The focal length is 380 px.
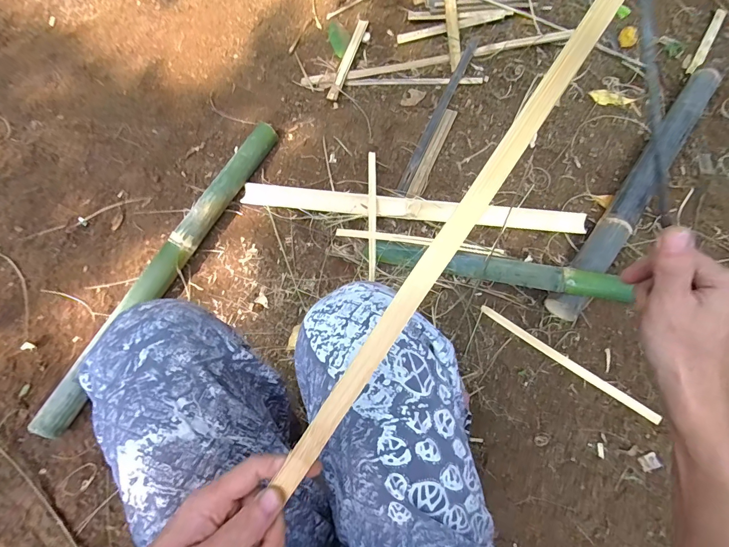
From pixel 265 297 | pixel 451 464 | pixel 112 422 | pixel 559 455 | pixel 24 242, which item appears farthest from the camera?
pixel 24 242

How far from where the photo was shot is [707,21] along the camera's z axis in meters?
1.030

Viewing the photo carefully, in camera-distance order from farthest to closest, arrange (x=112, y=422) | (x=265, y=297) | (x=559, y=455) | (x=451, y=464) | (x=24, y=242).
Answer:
(x=24, y=242) > (x=265, y=297) > (x=559, y=455) > (x=451, y=464) > (x=112, y=422)

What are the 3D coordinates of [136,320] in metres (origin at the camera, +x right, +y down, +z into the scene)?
(-0.191, 0.039, 0.322)

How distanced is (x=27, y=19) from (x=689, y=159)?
1.904 metres

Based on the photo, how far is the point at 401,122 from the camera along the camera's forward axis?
2.982 ft

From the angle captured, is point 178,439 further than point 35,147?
No

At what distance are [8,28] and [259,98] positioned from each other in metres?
0.908

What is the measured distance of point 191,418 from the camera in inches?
12.22

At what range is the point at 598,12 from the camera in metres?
0.264

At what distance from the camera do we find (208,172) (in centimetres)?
93.9

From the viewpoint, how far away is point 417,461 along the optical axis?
1.054 feet

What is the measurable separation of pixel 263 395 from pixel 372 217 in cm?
53.1

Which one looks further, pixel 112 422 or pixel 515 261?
pixel 515 261

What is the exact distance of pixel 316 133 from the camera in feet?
3.057

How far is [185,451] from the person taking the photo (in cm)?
30.8

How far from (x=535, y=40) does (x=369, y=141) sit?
47.2 centimetres

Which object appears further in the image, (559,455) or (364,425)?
(559,455)

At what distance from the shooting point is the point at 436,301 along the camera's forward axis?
777 mm

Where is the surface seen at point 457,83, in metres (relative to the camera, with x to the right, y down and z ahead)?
(0.219, -0.445, 0.900)

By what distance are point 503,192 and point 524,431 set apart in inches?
19.51

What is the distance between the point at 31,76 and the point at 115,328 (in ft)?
3.986

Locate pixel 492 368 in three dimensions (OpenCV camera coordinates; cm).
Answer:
(24.9, 18.4, 74.6)
